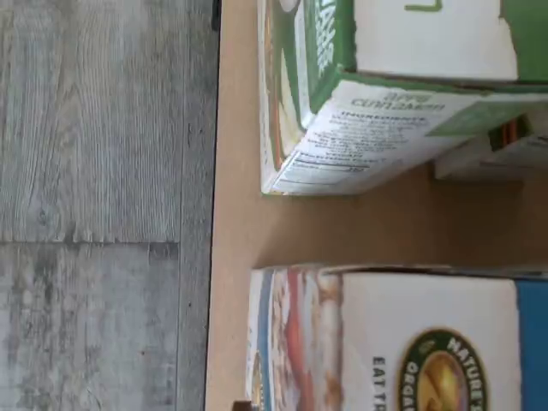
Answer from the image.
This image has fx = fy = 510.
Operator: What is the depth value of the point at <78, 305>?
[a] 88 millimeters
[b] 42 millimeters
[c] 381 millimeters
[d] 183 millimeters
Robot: [c]
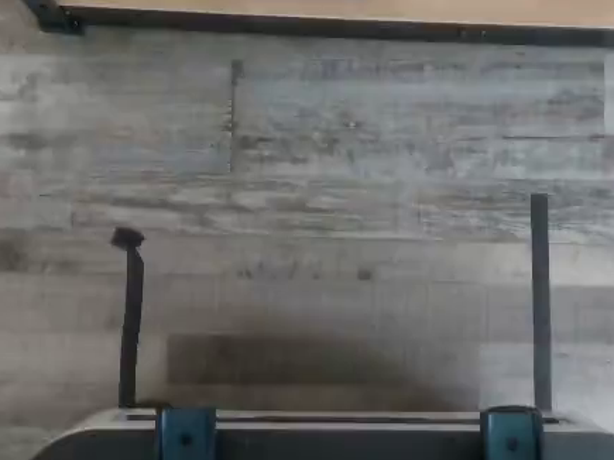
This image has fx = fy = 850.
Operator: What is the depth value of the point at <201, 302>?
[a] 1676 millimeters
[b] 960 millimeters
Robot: [b]
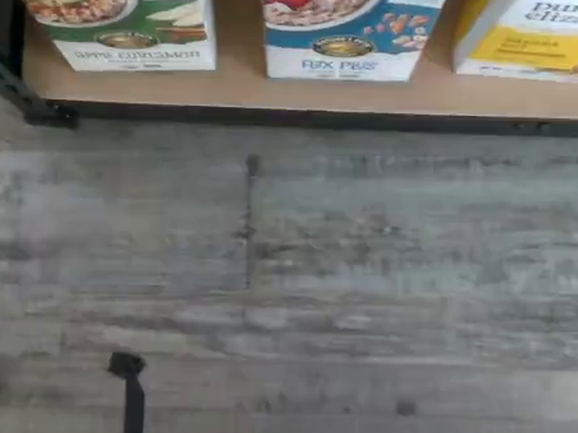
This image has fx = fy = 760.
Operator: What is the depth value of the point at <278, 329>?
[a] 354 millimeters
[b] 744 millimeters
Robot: [b]
